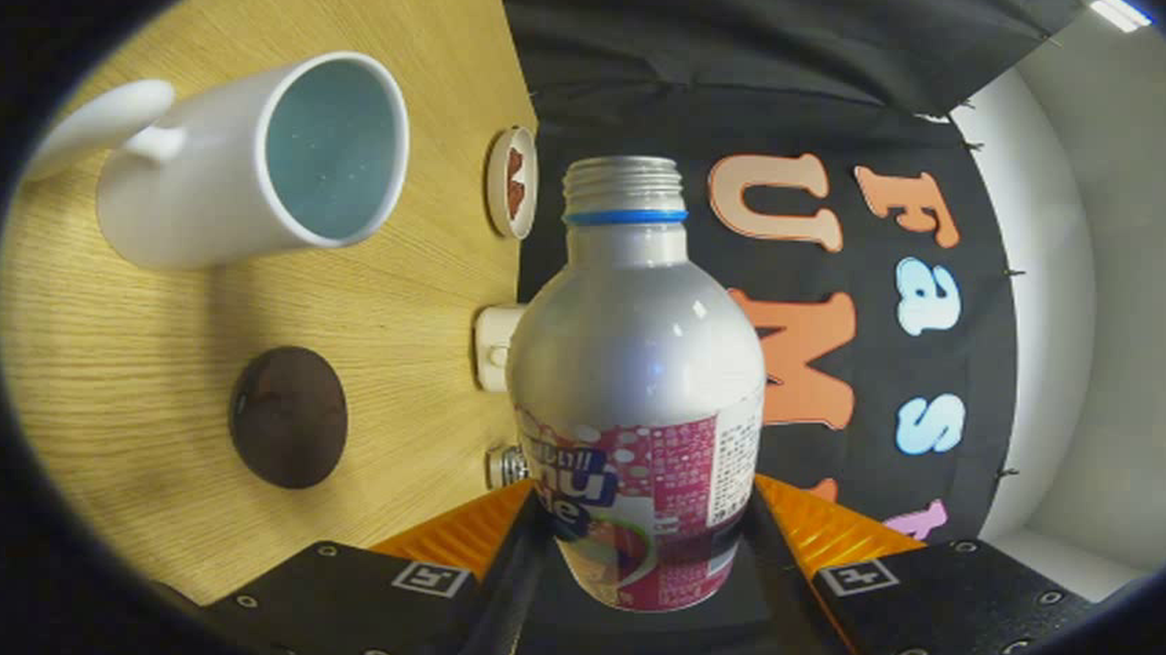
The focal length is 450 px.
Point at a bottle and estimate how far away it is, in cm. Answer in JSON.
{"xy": [637, 359], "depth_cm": 9.1}
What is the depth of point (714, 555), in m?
0.112
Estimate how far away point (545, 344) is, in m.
0.097
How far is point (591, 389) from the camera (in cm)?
9.1
